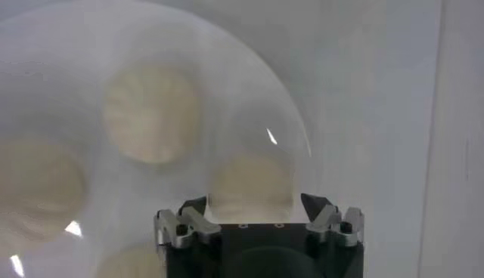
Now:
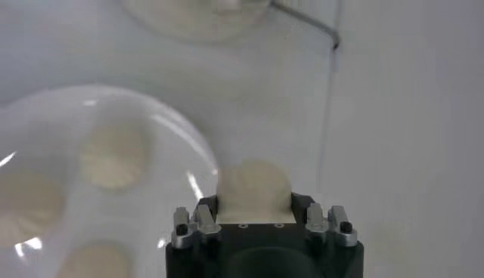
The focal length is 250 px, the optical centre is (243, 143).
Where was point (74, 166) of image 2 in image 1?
[96, 130]
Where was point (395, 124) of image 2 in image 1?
out of view
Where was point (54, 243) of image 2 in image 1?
[77, 249]
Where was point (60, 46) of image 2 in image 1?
out of view
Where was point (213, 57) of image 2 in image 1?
out of view
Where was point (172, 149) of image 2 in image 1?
[239, 102]
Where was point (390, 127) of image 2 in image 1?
out of view
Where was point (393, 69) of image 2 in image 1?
out of view
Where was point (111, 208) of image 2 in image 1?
[155, 193]
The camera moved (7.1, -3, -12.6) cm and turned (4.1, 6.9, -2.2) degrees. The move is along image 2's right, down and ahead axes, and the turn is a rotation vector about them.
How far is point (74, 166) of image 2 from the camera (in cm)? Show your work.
In image 1: (96, 130)
Lens distortion: small
Without the rotation = (96, 130) rotated by (-4.1, -6.9, 2.2) degrees = (53, 141)
Parallax in y = 141 - 166 = -25 px
Pixels from centre = 141 - 143 = -2 px
Depth = (focal length · move down - pixels from centre · move ahead) / parallax = (250 · (-3) - (-2) · (-12.6)) / (-25) = (-750 - 25.2) / (-25) = -775.2 / (-25) = 31.0 cm
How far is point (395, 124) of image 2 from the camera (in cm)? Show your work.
In image 1: out of view, so can't triangulate
Estimated depth ≈ 38.4 cm
